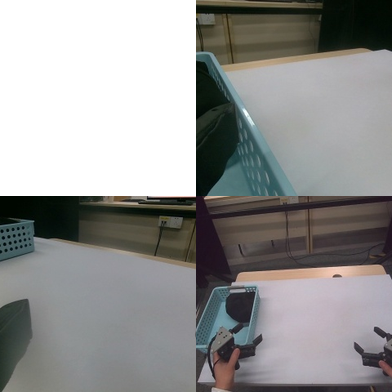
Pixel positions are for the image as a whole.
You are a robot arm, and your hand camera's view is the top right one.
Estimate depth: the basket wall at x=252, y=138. Close to 12.9 cm.
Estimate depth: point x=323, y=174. Close to 20.0 cm.
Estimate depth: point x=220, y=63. Close to 146.2 cm.
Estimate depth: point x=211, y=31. Close to 131.1 cm.
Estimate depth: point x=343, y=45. Close to 156.1 cm.
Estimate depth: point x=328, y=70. Close to 45.9 cm.
